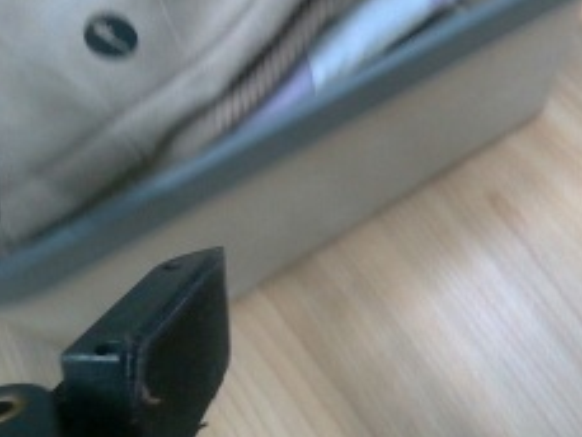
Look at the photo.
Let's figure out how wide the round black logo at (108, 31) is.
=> 14 millimeters
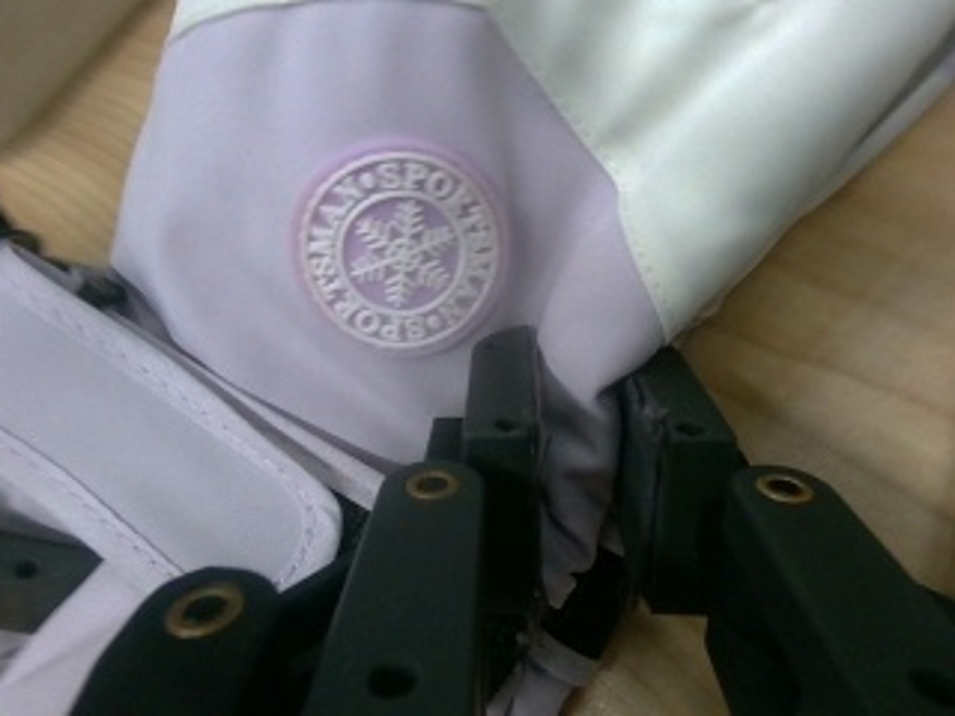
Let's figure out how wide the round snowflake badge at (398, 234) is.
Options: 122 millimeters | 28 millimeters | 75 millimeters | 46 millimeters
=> 28 millimeters
